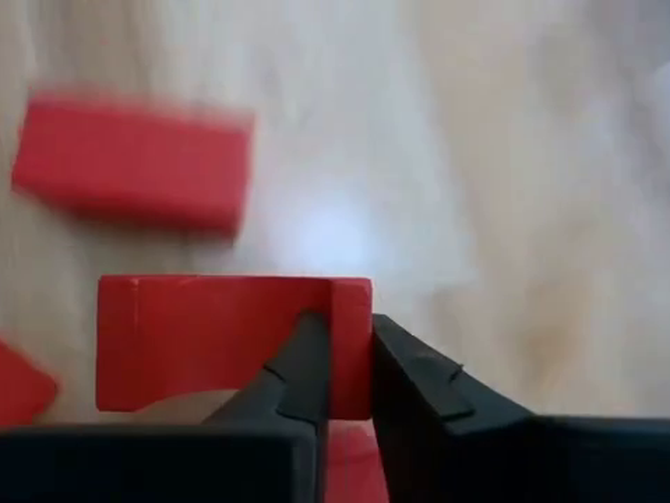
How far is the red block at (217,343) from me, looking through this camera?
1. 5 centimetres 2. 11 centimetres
2
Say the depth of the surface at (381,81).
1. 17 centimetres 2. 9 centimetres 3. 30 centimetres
1
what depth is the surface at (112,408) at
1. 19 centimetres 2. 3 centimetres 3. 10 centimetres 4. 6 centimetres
3
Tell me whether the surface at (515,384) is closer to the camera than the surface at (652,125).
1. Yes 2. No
1
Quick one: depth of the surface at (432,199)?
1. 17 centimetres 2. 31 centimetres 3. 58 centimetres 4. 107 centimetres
1
